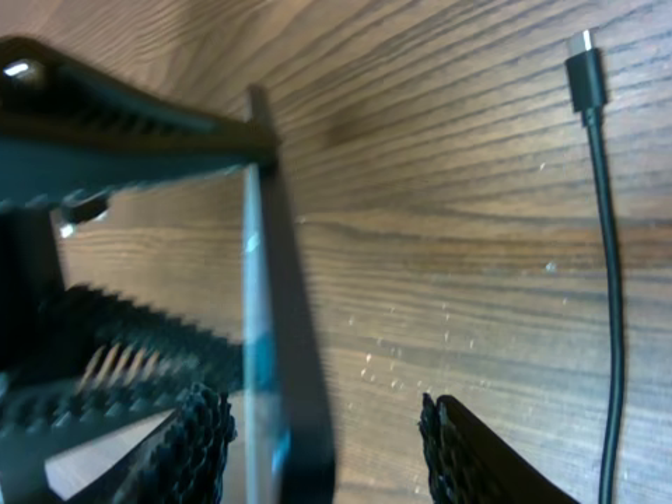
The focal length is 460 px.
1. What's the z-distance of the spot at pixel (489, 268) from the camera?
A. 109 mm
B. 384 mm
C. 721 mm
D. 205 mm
D. 205 mm
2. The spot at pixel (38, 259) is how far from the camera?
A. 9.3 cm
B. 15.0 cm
B. 15.0 cm
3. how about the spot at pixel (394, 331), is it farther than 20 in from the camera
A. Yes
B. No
B. No
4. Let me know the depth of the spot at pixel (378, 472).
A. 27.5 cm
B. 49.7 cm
A. 27.5 cm
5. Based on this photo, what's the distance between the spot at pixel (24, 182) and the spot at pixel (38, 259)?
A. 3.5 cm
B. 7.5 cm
B. 7.5 cm
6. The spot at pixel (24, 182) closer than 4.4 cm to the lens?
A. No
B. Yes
A. No
